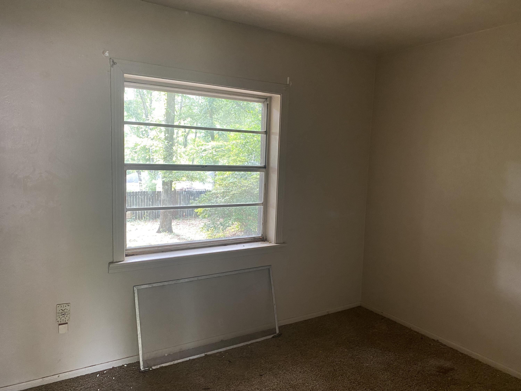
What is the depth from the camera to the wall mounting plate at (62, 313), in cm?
244.7
